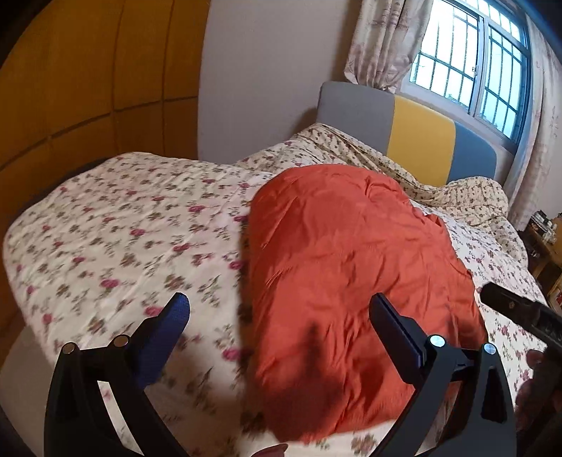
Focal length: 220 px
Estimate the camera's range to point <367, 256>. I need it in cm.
approx. 16.9 centimetres
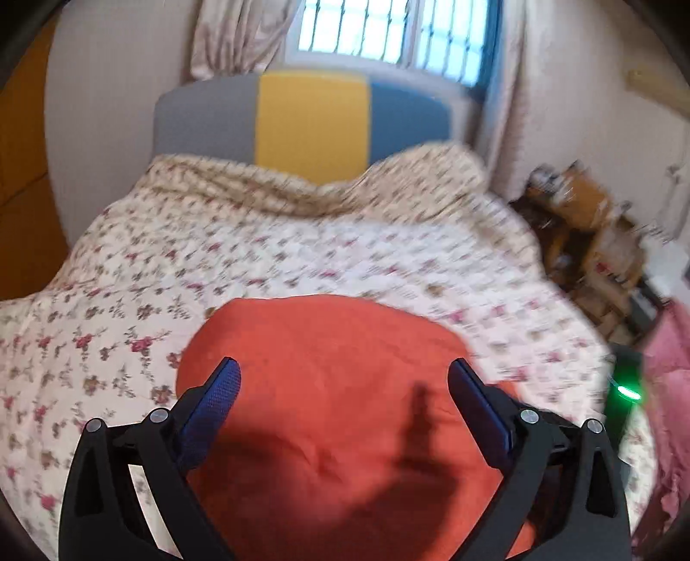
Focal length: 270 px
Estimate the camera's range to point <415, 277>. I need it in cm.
approx. 39.2 centimetres
